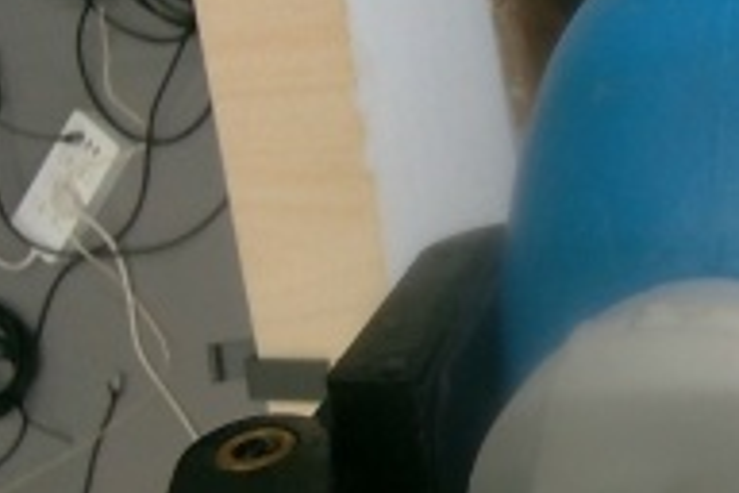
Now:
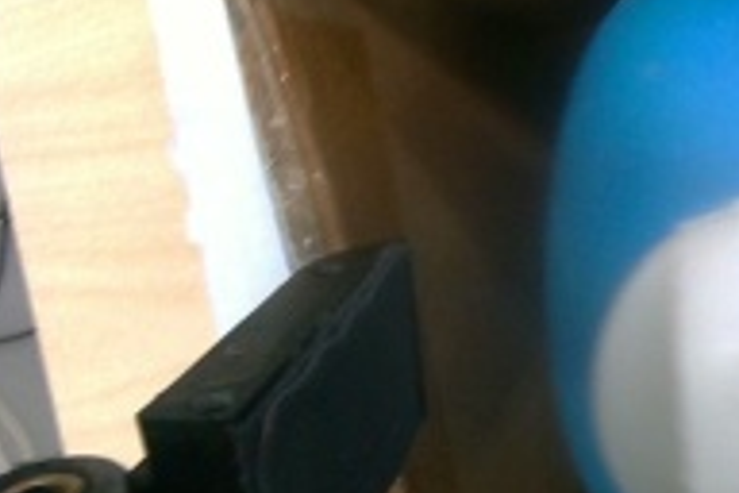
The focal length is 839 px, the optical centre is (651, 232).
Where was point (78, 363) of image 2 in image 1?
[267, 265]
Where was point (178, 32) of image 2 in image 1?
out of view
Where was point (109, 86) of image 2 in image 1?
[300, 39]
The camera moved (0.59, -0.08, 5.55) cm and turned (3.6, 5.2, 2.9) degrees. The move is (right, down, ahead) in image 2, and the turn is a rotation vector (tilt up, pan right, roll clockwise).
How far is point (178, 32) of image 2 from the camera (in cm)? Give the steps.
In image 1: out of view, so can't triangulate
Depth ≈ 28.5 cm
